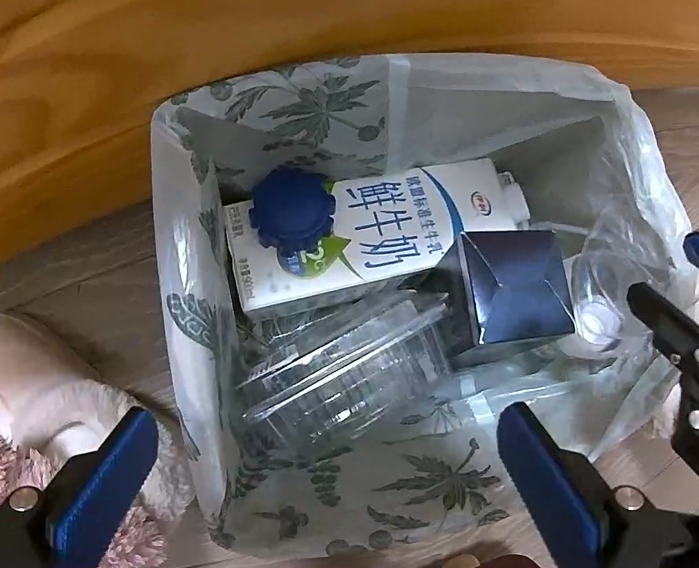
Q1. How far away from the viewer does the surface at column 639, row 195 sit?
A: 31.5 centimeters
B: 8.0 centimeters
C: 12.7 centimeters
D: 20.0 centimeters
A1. D

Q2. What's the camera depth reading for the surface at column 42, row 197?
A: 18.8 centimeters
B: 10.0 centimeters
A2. A

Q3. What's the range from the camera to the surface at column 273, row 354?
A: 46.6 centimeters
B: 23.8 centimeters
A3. B

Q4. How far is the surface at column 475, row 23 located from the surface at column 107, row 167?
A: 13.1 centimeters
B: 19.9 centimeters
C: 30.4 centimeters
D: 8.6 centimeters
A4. B

